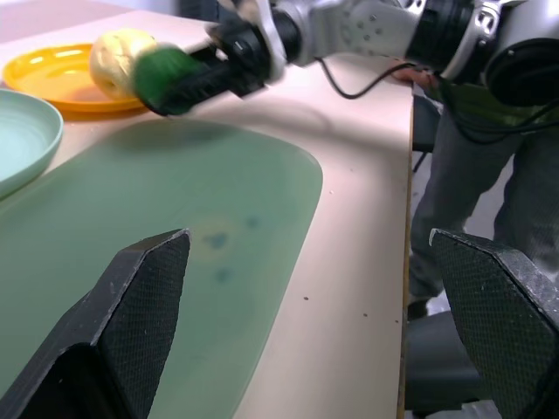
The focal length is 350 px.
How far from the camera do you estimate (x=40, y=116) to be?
1.055 feet

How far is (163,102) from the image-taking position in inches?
11.87

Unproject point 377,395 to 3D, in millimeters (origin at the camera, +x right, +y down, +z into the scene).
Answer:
(50, 95, 173)

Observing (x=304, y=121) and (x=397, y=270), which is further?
(x=304, y=121)

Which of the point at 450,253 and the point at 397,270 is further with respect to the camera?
the point at 397,270

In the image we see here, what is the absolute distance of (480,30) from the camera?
0.28 m

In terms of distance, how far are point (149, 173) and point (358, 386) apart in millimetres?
223

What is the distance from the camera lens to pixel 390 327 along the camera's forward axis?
8.10 inches

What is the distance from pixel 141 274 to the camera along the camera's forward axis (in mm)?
70

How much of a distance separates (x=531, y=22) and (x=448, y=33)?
5.6 cm

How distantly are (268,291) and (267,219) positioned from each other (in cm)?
6.6

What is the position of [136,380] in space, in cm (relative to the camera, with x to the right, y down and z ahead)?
(-2.8, 3.3, 6.7)

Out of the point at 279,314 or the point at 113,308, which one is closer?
the point at 113,308

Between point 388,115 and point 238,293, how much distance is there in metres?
0.34

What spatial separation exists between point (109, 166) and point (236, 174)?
10.6 centimetres

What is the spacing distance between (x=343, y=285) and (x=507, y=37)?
23.4 cm

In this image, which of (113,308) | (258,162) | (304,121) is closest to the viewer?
(113,308)

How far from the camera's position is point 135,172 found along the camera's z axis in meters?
0.29

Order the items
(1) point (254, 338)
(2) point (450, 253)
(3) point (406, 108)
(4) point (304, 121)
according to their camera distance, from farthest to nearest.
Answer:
(3) point (406, 108) → (4) point (304, 121) → (1) point (254, 338) → (2) point (450, 253)

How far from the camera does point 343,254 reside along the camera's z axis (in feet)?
0.81

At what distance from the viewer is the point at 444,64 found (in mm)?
304

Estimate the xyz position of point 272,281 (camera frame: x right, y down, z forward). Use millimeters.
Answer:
(-4, 46, 220)

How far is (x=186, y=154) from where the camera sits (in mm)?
316
